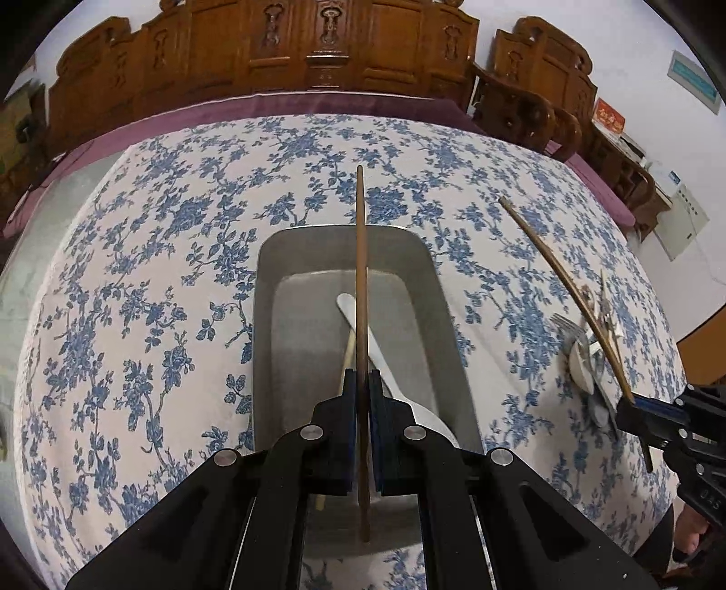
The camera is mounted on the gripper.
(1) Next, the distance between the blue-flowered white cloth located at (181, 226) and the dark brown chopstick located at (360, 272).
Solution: It comes to 23.6cm.
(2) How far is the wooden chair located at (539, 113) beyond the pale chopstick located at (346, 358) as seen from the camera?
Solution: Around 31.3cm deeper.
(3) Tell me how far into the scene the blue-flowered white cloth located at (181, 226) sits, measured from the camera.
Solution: Roughly 25.0cm.
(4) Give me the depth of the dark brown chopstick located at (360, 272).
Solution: It's about 14.4cm away.
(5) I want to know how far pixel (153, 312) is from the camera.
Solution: 20.1cm or so.
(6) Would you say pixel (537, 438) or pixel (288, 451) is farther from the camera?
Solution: It's pixel (537, 438).
